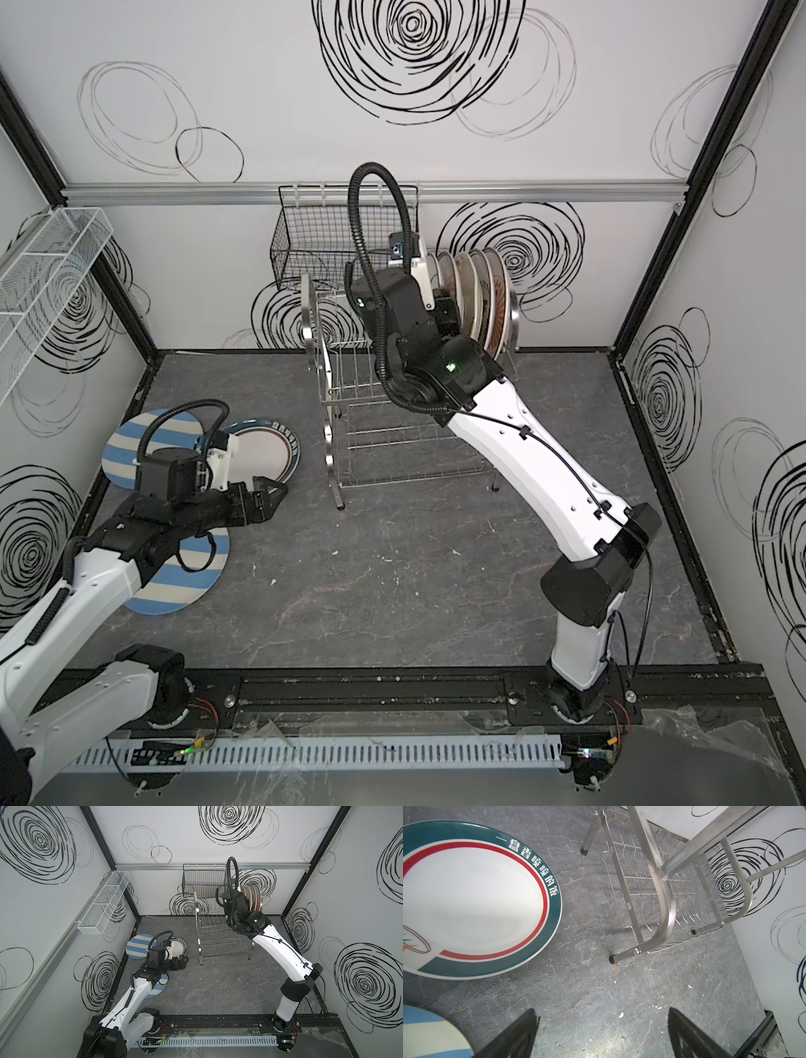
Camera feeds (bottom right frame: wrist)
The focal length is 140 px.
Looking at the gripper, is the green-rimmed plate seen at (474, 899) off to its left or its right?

Left, as far as I can tell.

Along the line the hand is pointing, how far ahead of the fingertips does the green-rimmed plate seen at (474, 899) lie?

Approximately 13.0 cm.

